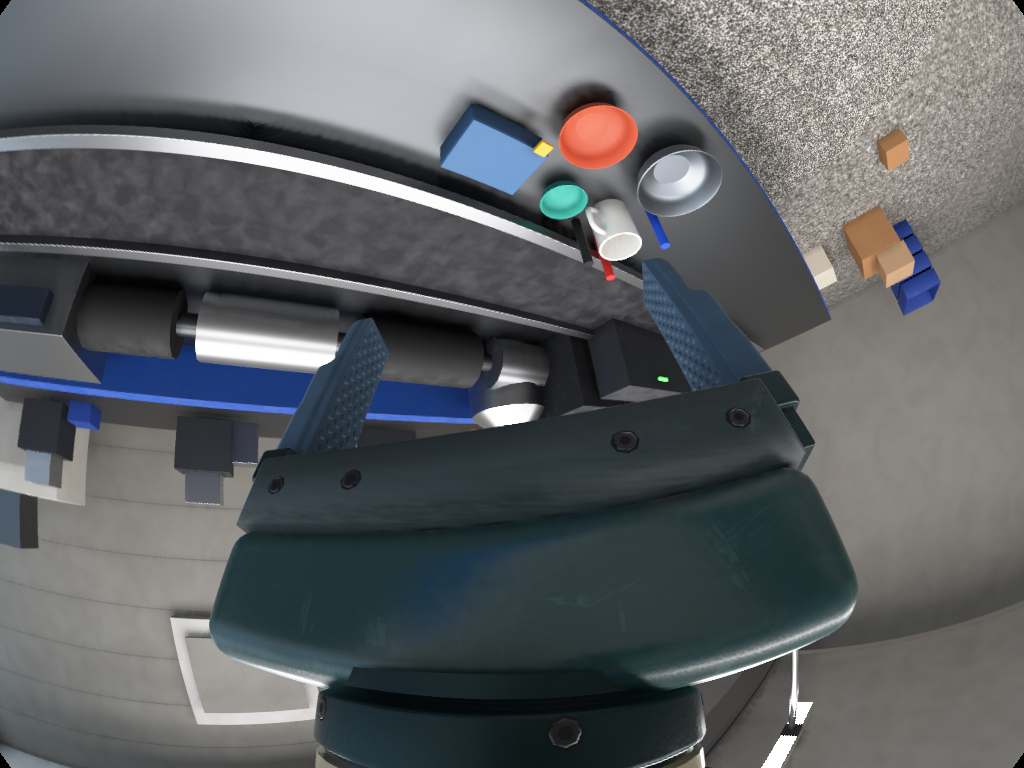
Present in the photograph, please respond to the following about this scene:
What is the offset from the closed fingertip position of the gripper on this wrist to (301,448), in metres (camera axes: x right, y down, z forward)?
(-0.058, 0.049, -0.052)

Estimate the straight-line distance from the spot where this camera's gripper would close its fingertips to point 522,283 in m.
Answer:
0.786

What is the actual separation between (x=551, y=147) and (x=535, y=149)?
0.024 meters

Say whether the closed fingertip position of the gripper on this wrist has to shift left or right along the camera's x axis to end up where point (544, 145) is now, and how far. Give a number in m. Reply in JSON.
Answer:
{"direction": "right", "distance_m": 0.051}

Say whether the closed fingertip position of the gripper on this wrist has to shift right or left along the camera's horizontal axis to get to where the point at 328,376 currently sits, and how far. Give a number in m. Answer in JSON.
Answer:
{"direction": "left", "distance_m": 0.061}

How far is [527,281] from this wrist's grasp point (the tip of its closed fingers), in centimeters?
78.3

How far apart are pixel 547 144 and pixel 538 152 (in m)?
0.020

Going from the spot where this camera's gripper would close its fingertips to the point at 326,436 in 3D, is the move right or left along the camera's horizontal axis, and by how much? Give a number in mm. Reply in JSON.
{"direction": "left", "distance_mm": 55}

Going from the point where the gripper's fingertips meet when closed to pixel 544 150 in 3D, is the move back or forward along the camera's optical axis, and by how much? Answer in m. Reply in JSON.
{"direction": "forward", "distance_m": 0.348}

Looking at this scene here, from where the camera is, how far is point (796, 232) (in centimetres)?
203.7

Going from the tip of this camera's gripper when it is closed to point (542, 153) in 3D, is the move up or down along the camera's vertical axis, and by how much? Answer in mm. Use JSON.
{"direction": "up", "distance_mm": 319}

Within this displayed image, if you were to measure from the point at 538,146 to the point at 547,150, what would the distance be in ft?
0.053

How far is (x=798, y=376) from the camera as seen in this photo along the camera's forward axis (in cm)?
357.8

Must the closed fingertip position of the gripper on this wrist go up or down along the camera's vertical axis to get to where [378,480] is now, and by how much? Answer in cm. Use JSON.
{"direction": "down", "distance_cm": 4.8}

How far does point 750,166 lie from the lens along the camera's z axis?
150.9 centimetres

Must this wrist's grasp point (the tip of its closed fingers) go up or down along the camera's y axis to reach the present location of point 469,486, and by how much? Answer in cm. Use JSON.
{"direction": "down", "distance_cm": 4.8}

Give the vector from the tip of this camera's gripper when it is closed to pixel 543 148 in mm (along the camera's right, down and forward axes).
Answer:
(49, -322, 345)

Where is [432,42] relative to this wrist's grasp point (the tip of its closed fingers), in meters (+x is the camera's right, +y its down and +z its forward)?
(-0.103, -0.423, 0.204)

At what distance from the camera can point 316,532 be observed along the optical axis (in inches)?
2.39

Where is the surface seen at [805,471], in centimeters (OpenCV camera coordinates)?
(337.6, 100.7, 338.8)
